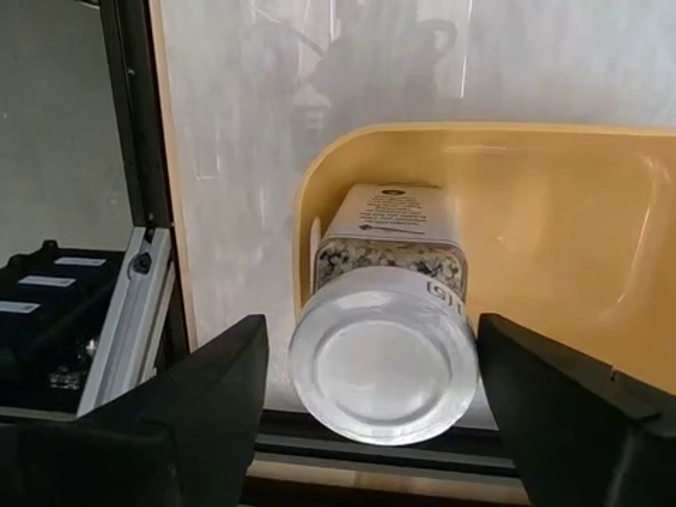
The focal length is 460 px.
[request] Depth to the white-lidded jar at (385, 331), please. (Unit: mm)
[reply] 106 millimetres
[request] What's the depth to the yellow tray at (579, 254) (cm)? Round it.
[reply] 20 centimetres
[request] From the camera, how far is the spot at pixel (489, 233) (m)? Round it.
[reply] 0.20 metres
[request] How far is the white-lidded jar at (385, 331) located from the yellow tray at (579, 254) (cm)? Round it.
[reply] 14 centimetres
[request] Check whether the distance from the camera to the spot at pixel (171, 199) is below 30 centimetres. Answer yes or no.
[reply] yes
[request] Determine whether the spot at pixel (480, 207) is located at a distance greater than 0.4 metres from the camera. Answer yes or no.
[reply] no
